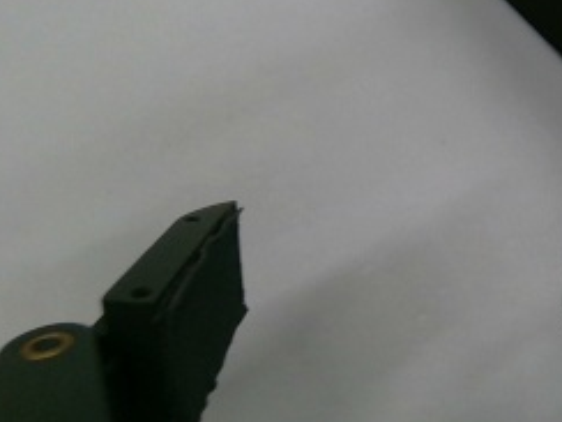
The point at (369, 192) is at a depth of 13.9 centimetres.
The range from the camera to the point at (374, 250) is 13.3 centimetres.
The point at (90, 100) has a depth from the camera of 15.9 centimetres.
